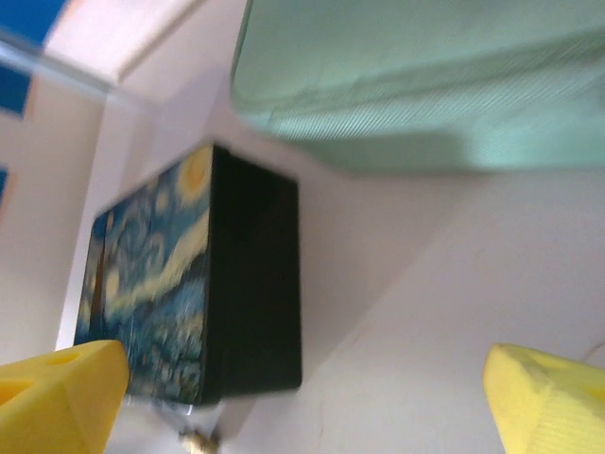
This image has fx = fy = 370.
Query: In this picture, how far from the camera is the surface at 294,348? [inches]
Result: Approximately 10.6 inches
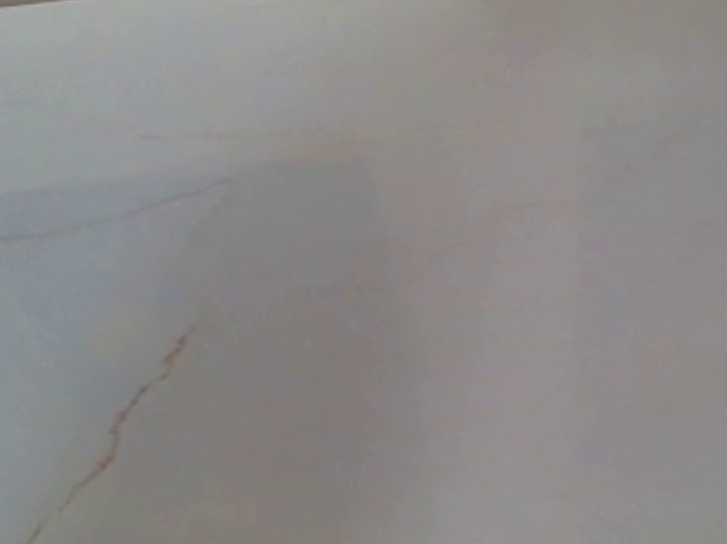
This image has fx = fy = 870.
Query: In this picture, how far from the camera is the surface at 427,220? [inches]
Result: Approximately 10.5 inches
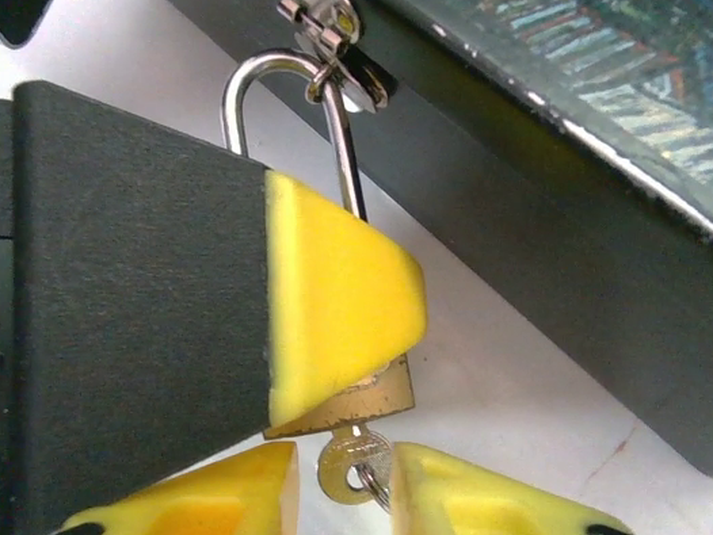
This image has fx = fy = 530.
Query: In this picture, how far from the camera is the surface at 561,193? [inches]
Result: Approximately 2.9 inches
